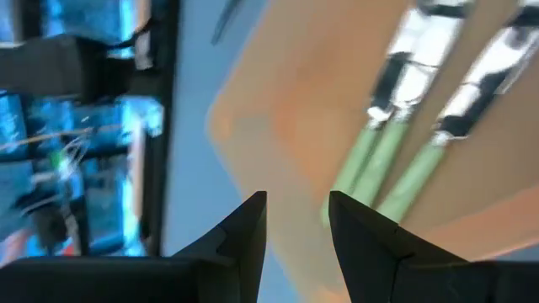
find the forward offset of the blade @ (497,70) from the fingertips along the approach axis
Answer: 0.06 m
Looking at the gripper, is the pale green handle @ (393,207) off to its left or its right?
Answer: right
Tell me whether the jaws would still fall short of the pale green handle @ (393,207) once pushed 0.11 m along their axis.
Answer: no
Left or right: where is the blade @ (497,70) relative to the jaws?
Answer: right
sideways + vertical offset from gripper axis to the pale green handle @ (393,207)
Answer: 0.08 m right, 0.05 m down
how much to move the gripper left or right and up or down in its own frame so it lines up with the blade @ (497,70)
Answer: 0.12 m right, 0.05 m up
